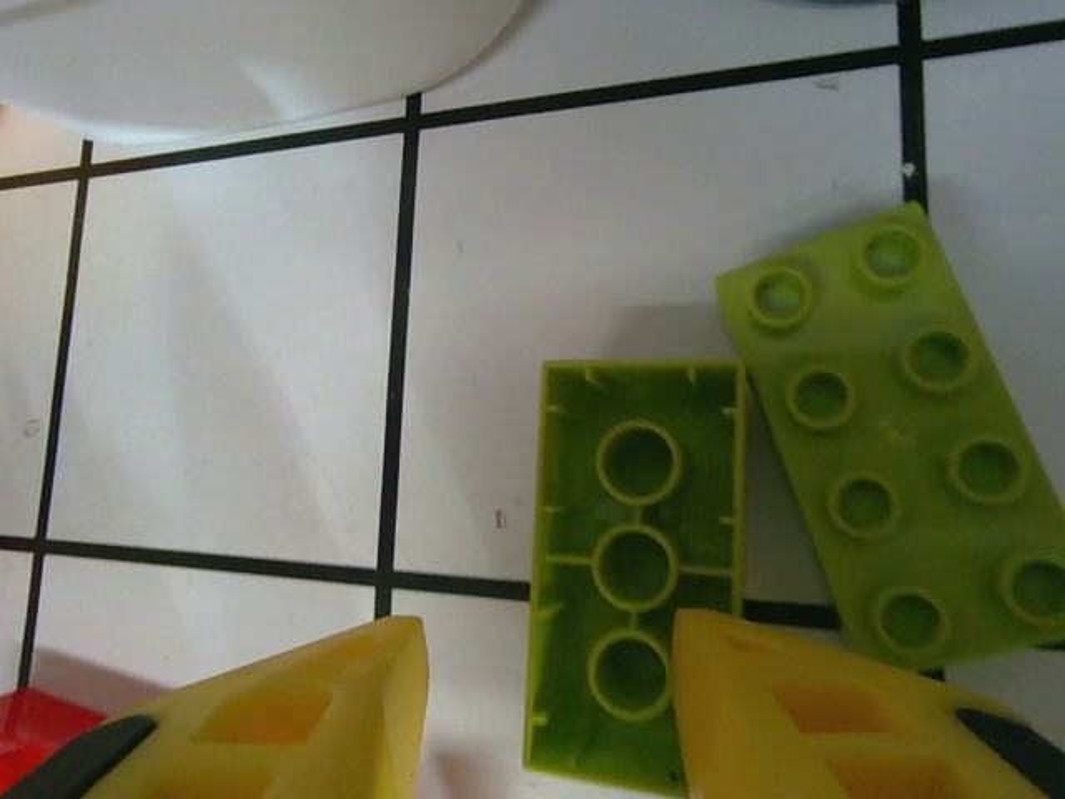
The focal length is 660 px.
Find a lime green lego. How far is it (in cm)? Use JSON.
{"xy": [929, 503], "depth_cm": 9.0}
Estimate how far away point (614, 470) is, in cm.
10.6
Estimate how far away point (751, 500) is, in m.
0.115
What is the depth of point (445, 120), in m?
0.144
